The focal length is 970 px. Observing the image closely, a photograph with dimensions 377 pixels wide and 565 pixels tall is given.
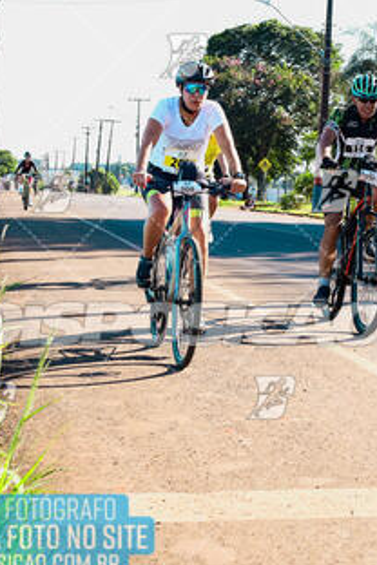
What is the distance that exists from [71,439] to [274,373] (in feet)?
6.23

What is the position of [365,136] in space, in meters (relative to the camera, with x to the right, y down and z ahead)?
(1.46, -1.21, 7.94)

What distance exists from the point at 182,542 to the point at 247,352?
3.54 metres

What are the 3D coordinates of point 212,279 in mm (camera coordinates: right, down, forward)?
(295, -36, 11702)

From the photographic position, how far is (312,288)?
36.2ft

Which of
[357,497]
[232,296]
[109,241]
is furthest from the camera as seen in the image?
[109,241]

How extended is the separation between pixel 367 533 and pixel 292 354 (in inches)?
132

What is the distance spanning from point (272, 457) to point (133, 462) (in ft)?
2.06

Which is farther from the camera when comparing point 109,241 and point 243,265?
point 109,241

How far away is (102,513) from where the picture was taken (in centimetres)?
356

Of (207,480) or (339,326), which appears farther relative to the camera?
(339,326)

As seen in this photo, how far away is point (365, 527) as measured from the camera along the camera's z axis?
11.7 feet

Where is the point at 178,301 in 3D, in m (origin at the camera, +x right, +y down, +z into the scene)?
(-0.07, 0.12, 6.46)

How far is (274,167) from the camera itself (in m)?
64.9

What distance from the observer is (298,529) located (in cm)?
354

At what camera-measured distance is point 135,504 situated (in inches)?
148

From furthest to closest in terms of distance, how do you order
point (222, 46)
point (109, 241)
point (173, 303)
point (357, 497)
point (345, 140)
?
point (222, 46) > point (109, 241) > point (345, 140) > point (173, 303) > point (357, 497)

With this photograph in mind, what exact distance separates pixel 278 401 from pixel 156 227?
192 centimetres

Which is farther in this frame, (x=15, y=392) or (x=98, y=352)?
(x=98, y=352)

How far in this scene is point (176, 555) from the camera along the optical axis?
10.8 ft

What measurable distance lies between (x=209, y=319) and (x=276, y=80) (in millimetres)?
57699

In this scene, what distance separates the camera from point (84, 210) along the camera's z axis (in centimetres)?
3325

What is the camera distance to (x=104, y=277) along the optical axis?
11.5 metres
